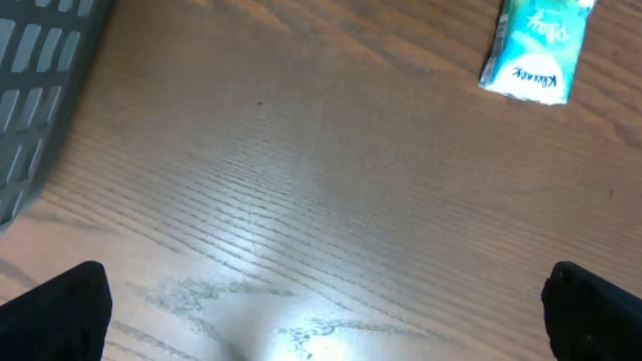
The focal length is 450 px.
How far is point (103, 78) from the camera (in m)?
0.329
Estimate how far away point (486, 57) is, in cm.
31.7
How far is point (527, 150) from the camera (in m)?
0.322
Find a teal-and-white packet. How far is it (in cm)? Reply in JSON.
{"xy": [542, 24], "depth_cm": 28.2}
